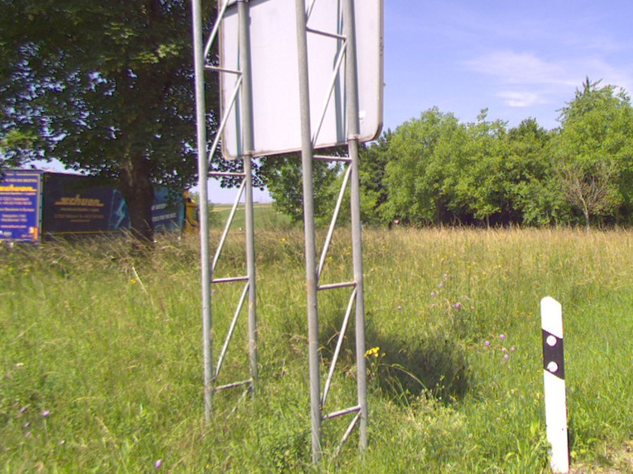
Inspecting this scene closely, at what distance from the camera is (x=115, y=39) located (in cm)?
1123

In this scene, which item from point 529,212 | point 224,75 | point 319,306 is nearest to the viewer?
point 224,75

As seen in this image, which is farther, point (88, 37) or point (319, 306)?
point (88, 37)

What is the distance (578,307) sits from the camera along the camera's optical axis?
1048cm

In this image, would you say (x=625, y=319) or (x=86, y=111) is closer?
(x=625, y=319)

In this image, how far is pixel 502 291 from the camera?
9.67 metres

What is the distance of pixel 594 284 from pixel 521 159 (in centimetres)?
3296

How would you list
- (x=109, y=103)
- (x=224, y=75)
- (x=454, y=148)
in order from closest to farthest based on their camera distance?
1. (x=224, y=75)
2. (x=109, y=103)
3. (x=454, y=148)

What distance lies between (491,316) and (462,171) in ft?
117

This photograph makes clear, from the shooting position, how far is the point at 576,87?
142 ft

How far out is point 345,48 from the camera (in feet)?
14.9

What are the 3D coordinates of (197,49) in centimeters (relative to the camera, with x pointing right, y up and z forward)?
(-89, 139, 528)

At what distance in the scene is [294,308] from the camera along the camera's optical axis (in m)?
7.39

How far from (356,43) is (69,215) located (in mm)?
30841

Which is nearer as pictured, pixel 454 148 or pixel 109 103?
pixel 109 103

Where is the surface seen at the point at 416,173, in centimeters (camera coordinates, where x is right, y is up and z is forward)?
(708, 430, 4704)

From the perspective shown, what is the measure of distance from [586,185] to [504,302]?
31.8m

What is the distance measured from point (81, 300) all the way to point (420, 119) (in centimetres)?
4503

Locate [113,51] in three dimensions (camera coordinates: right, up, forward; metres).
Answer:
(-3.27, 2.93, 11.47)

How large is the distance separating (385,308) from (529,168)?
38.0 metres

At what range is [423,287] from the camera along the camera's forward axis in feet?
31.7

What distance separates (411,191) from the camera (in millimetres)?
47411

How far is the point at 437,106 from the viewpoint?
48.6m
